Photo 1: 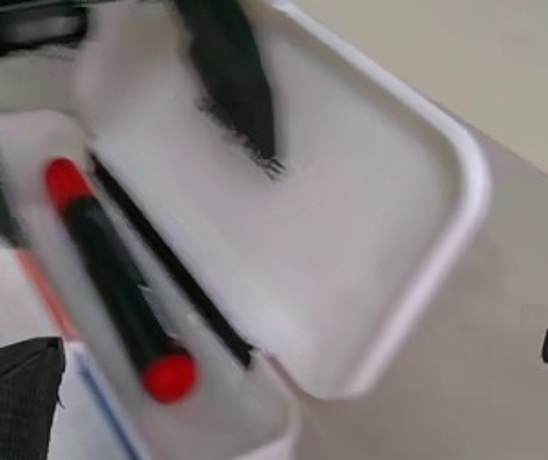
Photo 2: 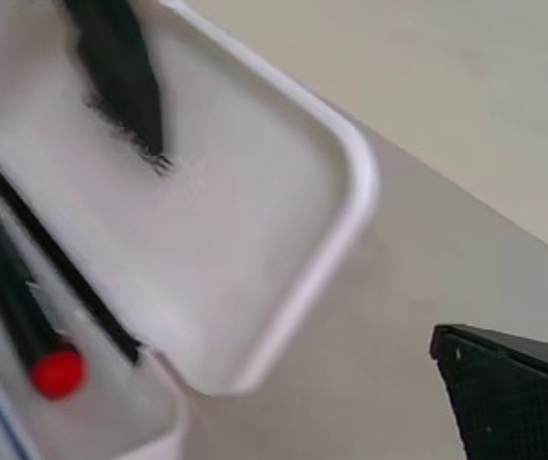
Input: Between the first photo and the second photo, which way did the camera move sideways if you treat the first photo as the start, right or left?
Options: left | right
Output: right
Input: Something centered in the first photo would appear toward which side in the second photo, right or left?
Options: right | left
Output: left
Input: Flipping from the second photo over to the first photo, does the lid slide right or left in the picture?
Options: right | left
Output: right
